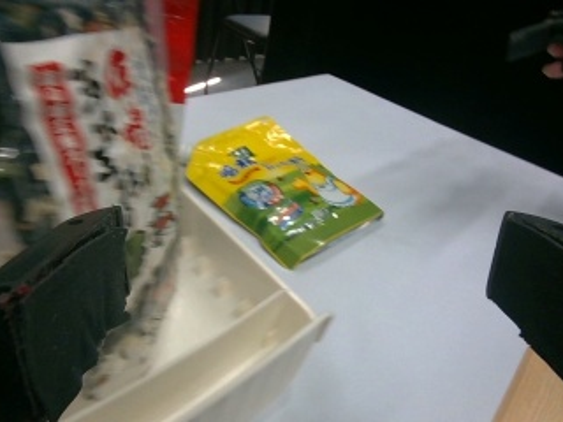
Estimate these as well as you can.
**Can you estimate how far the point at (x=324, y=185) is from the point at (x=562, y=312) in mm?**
320

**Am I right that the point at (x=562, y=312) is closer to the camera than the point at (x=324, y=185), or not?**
yes

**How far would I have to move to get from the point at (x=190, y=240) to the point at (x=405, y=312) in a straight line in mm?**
178

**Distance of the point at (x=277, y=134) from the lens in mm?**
466

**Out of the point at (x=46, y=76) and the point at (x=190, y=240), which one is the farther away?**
point at (x=190, y=240)

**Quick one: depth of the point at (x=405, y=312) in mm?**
304

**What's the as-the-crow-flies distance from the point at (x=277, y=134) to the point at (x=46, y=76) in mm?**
343

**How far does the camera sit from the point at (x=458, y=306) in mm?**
320

